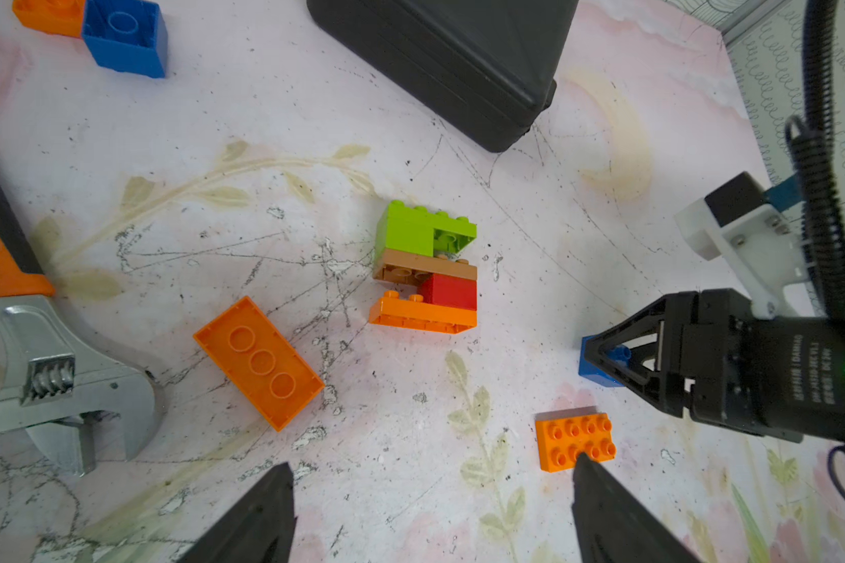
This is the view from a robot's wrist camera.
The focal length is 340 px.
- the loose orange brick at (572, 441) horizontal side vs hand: right
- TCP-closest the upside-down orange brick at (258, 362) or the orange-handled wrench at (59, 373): the upside-down orange brick
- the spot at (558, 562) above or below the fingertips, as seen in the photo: below
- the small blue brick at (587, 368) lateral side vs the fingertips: right
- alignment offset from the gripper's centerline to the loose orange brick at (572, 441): right: 10 cm, down: 12 cm
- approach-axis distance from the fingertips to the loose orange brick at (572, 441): 11 cm
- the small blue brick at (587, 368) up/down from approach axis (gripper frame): down: 9 cm
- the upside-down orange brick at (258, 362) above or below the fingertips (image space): above
